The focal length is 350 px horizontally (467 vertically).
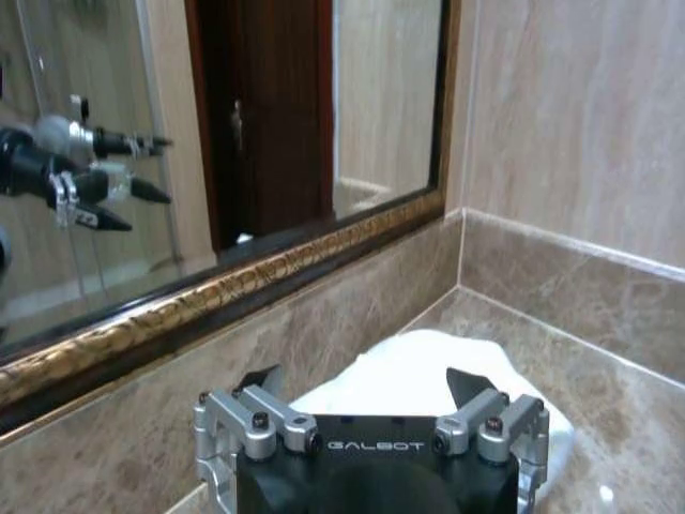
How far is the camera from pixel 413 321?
0.60m

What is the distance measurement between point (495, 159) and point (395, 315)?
0.28 meters

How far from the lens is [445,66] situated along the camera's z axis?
525mm

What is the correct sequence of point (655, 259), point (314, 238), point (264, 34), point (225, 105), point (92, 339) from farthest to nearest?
point (225, 105) → point (264, 34) → point (655, 259) → point (314, 238) → point (92, 339)

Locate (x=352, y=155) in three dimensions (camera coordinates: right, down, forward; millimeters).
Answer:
(14, -187, 840)

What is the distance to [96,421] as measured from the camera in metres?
0.28

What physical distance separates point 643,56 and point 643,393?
0.34 m

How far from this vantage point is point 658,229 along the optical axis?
48.7 cm

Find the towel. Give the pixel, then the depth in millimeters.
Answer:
[422,377], 388 millimeters

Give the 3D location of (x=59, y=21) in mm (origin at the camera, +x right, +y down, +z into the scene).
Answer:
(-1417, -878, 1732)

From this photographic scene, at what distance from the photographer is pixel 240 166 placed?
1.35 meters

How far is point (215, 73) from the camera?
1275 mm

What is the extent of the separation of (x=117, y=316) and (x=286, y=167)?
0.87 m

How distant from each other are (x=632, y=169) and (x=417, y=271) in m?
0.32

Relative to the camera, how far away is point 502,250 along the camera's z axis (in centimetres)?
63.5

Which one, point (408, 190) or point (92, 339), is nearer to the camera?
point (92, 339)

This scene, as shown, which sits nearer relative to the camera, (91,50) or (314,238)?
(314,238)

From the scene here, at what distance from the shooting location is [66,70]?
178.1 cm
